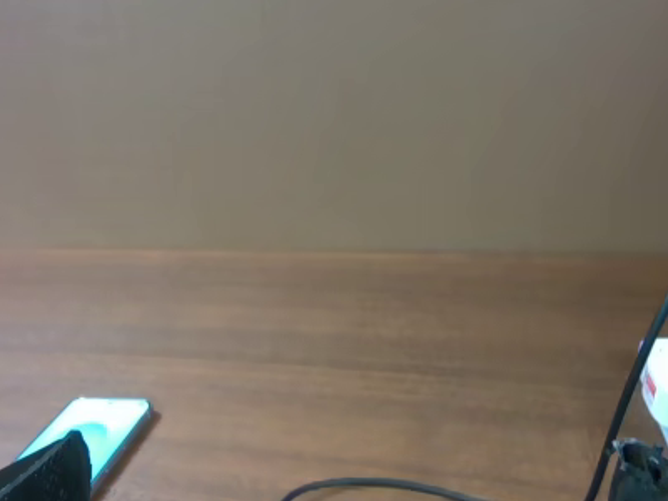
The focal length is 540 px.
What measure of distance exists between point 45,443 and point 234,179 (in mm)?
365

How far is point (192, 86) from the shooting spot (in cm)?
61.9

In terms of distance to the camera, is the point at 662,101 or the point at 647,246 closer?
the point at 662,101

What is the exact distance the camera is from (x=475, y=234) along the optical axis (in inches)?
24.54

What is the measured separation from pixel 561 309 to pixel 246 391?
29.4 cm

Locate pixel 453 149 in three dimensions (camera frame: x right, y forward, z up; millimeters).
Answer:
(130, 588, 109)

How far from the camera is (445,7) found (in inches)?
20.99

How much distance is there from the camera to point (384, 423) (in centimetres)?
37.5

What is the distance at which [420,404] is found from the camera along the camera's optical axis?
38.8 centimetres

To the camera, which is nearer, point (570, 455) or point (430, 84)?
point (570, 455)

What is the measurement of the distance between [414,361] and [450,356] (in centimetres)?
2.9

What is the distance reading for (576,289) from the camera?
528 mm

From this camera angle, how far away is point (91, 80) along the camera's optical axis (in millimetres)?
641

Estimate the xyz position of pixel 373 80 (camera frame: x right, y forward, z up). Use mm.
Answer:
(42, 577, 178)

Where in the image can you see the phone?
(91, 430)

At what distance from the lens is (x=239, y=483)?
334 mm

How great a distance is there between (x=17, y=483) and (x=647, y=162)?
61.7 centimetres

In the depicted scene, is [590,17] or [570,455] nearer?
[570,455]
